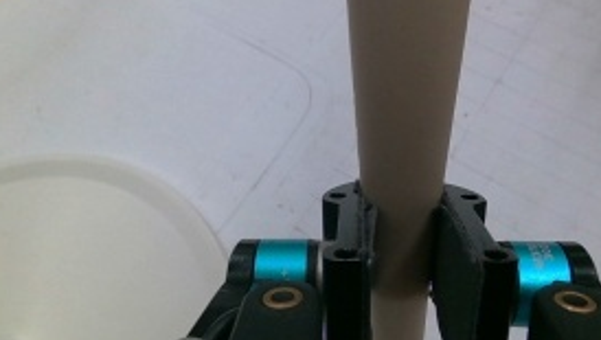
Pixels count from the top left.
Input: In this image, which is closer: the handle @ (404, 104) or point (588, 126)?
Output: the handle @ (404, 104)
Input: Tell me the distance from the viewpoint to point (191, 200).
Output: 260mm
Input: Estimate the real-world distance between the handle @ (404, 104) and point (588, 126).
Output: 228mm
